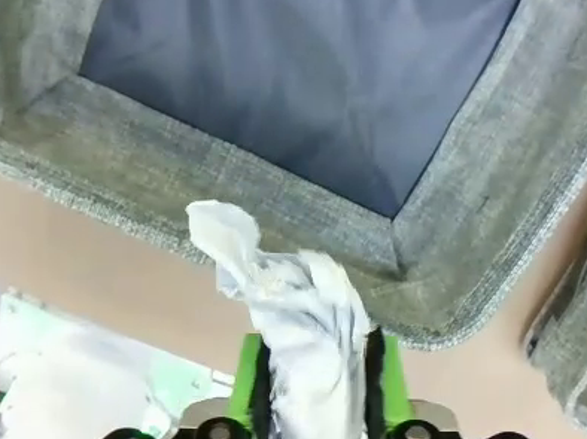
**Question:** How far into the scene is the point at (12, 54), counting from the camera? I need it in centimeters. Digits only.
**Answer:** 25.3

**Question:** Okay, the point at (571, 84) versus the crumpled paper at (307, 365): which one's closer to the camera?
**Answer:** crumpled paper at (307, 365)

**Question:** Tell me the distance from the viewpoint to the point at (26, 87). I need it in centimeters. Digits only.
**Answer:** 27.2

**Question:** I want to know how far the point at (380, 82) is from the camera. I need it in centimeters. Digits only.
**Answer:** 28.4

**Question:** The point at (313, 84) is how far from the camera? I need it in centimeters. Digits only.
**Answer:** 28.6

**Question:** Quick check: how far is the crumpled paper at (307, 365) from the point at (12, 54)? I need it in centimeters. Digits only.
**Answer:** 23.3

